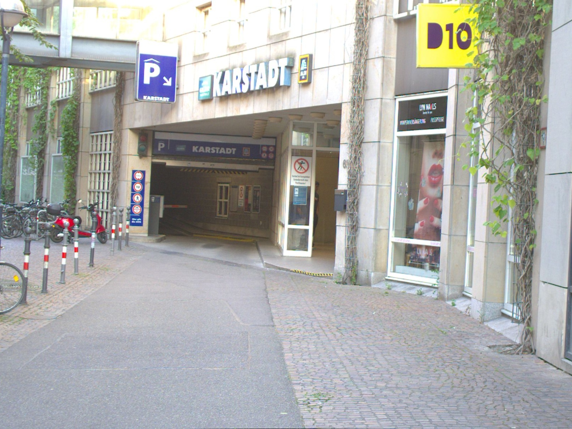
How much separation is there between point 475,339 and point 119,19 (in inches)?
943

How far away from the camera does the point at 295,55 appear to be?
82.0 ft

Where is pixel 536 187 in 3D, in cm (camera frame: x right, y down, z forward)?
(253, -27, 1237)

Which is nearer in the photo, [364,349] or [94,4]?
[364,349]

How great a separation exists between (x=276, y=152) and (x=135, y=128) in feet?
13.6

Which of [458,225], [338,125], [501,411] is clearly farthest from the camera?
[338,125]

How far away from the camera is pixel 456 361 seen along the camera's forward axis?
11.5 m

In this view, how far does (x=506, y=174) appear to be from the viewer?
15.3 meters

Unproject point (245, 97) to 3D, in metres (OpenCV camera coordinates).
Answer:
(-0.91, -2.60, 27.52)

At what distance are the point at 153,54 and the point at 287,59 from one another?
6422 millimetres

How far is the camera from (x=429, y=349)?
12421 millimetres

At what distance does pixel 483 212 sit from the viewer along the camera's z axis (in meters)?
18.1

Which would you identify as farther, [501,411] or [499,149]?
[499,149]

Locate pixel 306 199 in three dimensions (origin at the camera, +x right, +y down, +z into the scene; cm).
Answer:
(47, -35, 2804)

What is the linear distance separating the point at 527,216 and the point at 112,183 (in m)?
27.7

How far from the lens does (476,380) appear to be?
10347 millimetres

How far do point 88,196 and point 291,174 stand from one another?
10167mm

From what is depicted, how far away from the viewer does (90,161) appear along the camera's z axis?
4053cm

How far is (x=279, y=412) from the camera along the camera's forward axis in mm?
8730

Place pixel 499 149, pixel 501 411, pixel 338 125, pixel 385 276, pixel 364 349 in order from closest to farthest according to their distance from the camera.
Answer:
pixel 501 411 → pixel 364 349 → pixel 499 149 → pixel 385 276 → pixel 338 125

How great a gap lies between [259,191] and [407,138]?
752 inches

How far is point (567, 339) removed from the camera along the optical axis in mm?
10911

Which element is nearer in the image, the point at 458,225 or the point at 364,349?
the point at 364,349
